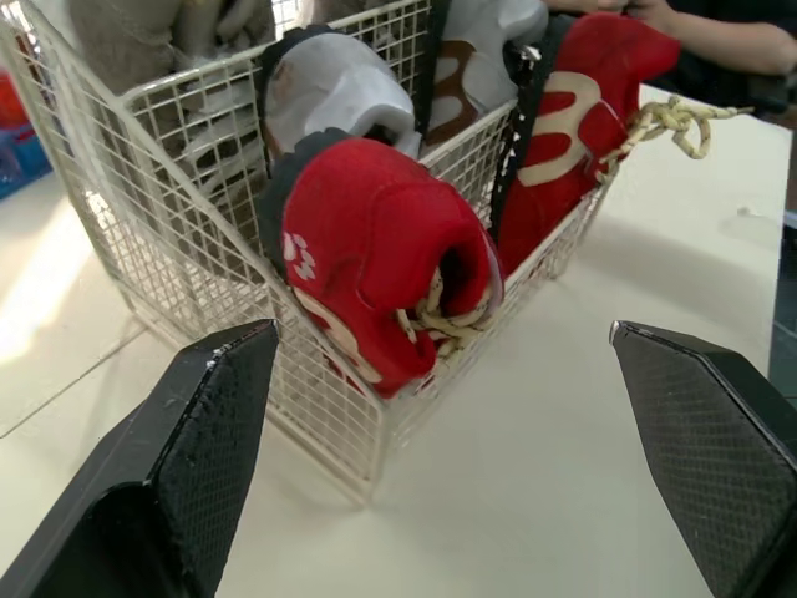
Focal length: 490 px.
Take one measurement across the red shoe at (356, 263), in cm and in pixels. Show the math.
True span ≈ 6.5 cm
Opposite edges: (305, 309), (447, 184)
Span in pixels = √((447 - 305)² + (309 - 184)²) = 189 px
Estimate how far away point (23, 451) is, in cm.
26.9
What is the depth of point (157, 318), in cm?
33.3
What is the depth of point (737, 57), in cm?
82.1
